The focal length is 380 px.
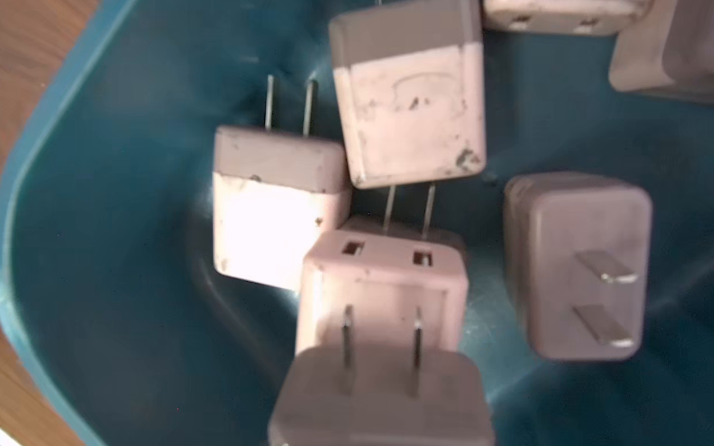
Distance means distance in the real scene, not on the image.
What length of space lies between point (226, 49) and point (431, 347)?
0.088 metres

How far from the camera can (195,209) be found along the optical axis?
5.73 inches

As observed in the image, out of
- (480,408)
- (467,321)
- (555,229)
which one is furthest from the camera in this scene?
(467,321)

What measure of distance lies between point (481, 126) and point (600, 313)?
52 millimetres

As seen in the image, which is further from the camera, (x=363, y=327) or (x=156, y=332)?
(x=156, y=332)

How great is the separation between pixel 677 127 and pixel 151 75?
0.152 m

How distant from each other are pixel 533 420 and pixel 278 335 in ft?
0.332

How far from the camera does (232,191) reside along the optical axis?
116 mm

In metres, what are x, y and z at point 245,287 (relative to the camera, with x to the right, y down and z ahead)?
(-0.045, 0.025, 0.154)

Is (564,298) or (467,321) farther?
(467,321)

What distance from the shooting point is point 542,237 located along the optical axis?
9.2 cm

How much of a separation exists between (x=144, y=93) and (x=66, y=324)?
6.1 centimetres

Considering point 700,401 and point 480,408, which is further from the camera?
point 700,401

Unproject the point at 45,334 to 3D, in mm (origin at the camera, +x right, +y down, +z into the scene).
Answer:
(-79, 26, 96)

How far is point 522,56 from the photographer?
12.4 cm

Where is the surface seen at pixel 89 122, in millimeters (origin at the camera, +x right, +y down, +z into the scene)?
(-59, -21, 86)

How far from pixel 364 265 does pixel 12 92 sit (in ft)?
0.555

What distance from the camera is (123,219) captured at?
0.390ft

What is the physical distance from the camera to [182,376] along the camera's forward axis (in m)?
0.124

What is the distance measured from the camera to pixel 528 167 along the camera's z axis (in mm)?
131

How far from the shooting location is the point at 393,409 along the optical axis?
0.070 m

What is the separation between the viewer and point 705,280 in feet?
0.416

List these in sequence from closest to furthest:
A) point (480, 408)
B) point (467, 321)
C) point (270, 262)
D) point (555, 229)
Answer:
point (480, 408), point (555, 229), point (270, 262), point (467, 321)
